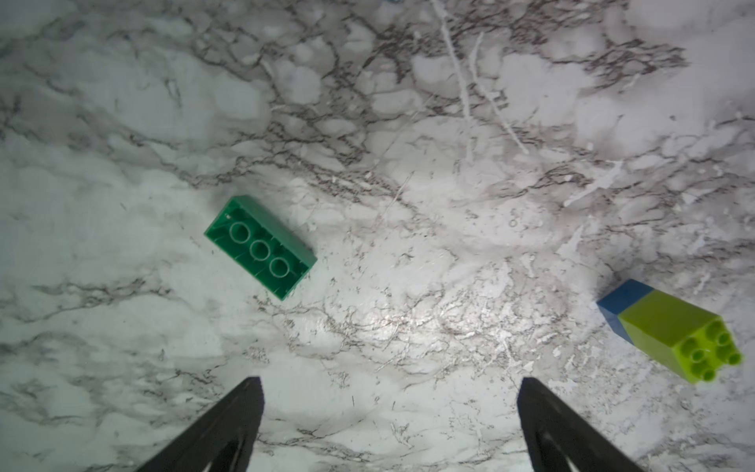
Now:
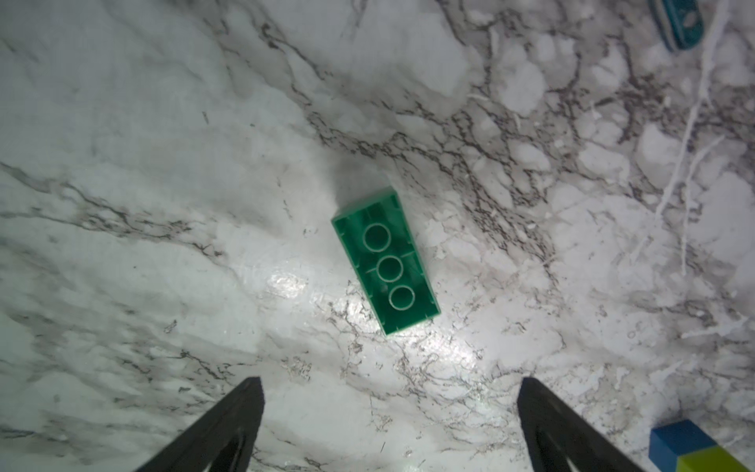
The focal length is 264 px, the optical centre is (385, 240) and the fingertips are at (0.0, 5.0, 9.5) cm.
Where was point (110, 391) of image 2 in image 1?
[145, 417]
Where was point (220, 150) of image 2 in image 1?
[139, 223]
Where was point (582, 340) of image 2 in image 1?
[470, 246]
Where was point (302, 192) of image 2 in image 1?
[199, 225]
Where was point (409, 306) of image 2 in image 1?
[288, 271]
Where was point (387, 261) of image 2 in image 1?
[256, 245]
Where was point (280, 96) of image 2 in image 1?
[158, 172]
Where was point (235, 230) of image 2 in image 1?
[170, 270]
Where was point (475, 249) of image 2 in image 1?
[336, 212]
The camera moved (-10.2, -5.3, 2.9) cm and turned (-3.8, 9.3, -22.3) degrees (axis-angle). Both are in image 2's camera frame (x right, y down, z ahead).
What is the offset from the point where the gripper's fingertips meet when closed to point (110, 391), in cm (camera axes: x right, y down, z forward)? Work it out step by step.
Match in image 1: (145, 417)
Lens distortion: small
Corrected for the turn = (145, 417) rotated by (3.8, -9.3, 22.3) degrees = (4, 297)
Disparity in x = 4 - 110 = -106 px
Pixels from centre = 4 - 385 = -381 px
Depth = (focal length * move right - pixels from centre * move ahead) / disparity = (264 * (-10.2) - (-381) * 2.9) / (-106) = (-2692.8 - (-1104.9)) / (-106) = -1587.9 / (-106) = 15.0 cm
Right of the camera: about -15.7 cm
Down from the camera: about 8.0 cm
Offset = (right, down, depth) - fingertips = (-15.7, 8.0, 15.0) - (0.0, 5.0, 9.5) = (-15.7, 3.0, 5.5) cm
Between the fingers? no
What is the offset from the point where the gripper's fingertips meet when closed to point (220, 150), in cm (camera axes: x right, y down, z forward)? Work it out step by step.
Match in image 1: (139, 223)
Lens distortion: small
Corrected for the turn = (139, 223) rotated by (3.8, -9.3, 22.3) degrees = (74, 79)
Disparity in x = 74 - 220 = -146 px
Pixels from centre = 74 - 385 = -311 px
Depth = (focal length * move right - pixels from centre * move ahead) / disparity = (264 * (-10.2) - (-311) * 2.9) / (-146) = (-2692.8 - (-901.9)) / (-146) = -1790.9 / (-146) = 12.3 cm
Right of the camera: about -7.7 cm
Down from the camera: about -3.9 cm
Offset = (right, down, depth) - fingertips = (-7.7, -3.9, 12.3) - (0.0, 5.0, 9.5) = (-7.7, -8.9, 2.8) cm
Between the fingers? no
